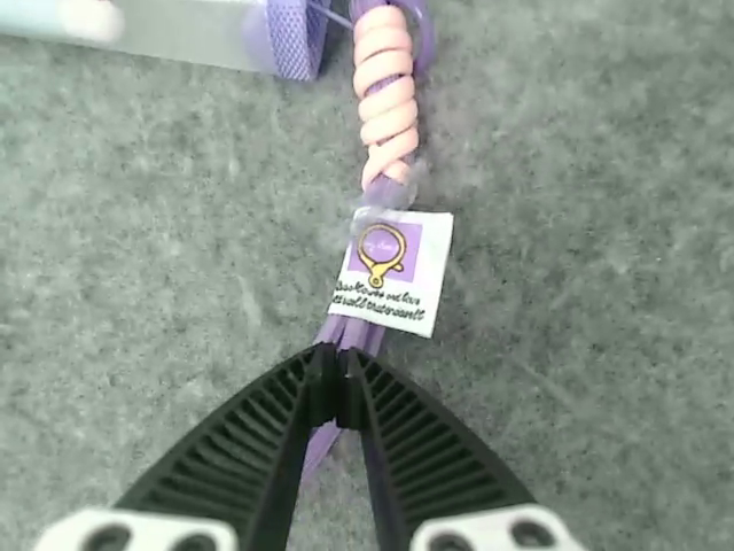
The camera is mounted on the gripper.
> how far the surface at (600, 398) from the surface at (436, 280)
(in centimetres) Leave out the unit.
5
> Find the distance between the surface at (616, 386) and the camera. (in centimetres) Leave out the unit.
13
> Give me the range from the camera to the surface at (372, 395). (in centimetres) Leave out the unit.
11
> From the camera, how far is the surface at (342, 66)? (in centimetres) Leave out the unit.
15
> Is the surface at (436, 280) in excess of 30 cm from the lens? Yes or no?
No.
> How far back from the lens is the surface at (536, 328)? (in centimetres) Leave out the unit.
13
